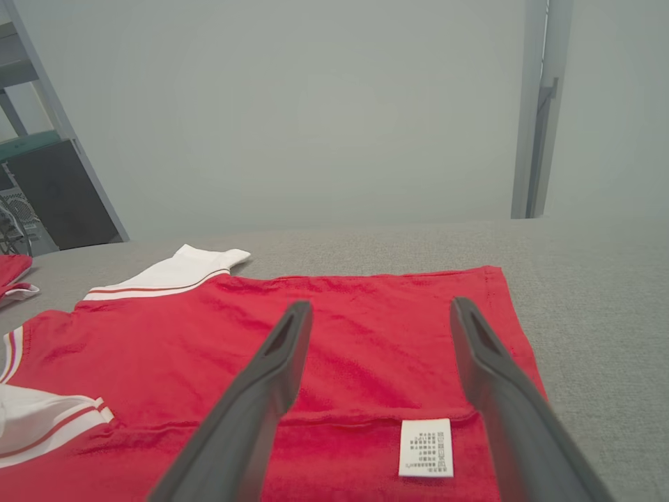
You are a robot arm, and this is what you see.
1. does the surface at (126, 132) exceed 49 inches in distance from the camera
Nope
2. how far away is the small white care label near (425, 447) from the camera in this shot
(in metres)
0.163 metres
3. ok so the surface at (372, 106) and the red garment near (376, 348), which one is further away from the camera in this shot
The surface at (372, 106)
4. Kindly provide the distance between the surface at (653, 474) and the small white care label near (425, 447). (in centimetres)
11.3 centimetres
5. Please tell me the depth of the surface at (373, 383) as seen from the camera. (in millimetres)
212 millimetres
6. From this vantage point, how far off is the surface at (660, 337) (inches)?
8.0 inches
